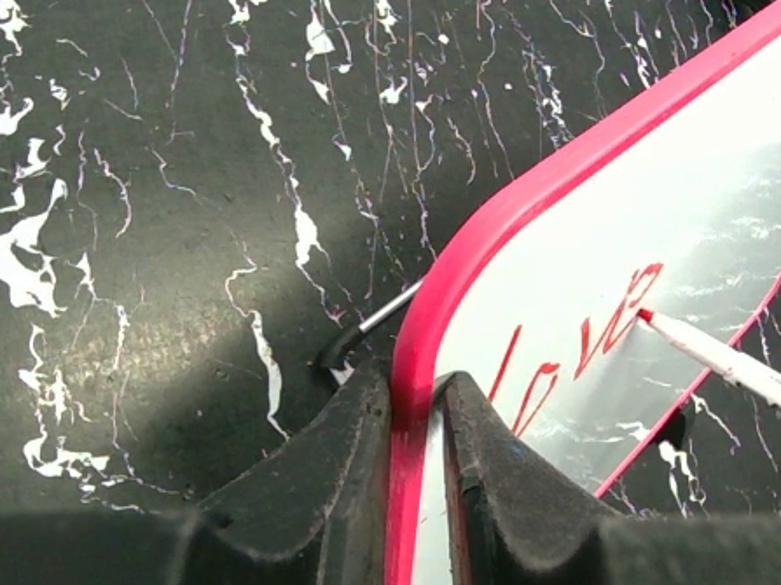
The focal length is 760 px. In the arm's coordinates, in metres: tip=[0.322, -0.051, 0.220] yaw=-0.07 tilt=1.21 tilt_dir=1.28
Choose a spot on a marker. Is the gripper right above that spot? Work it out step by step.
Marker: at (736, 367)
Where the gripper would land: (178, 441)
Gap right in the image ≈ 0.121 m
Gap up in the image ≈ 0.015 m
Image right, in the arm's axes = (cos(yaw), sin(yaw)) = (cos(-0.07), sin(-0.07)) = (0.998, -0.070)
Image up, in the arm's axes = (-sin(yaw), cos(yaw)) = (0.070, 0.998)
Move = gap right * image right + gap up * image up = 0.121 * (0.998, -0.070) + 0.015 * (0.070, 0.998) = (0.122, 0.006) m
Goal = tip + move = (0.322, -0.051) + (0.122, 0.006) = (0.444, -0.045) m
Distance to move = sqrt(0.122^2 + 0.006^2) = 0.122 m
Lined up (within 0.02 m)? 0.122 >= 0.02, so no
